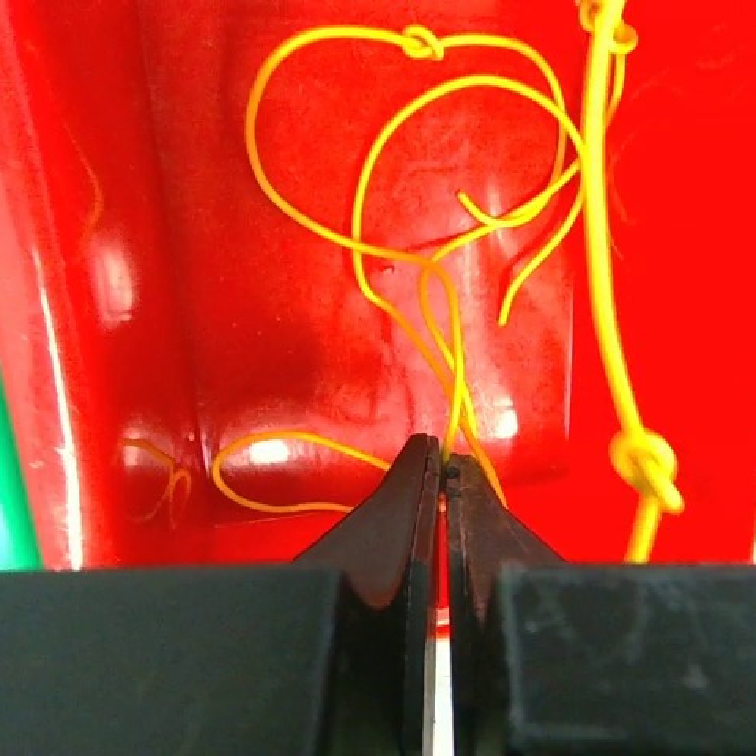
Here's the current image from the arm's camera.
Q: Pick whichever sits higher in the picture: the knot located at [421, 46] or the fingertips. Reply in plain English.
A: The knot located at [421, 46] is higher in the picture.
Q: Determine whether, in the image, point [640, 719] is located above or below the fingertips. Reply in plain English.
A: Point [640, 719] appears below the fingertips in the image.
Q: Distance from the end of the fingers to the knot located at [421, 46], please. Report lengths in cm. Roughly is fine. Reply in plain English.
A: The Euclidean distance from the gripper fingertips to the knot located at [421, 46] is 9 cm.
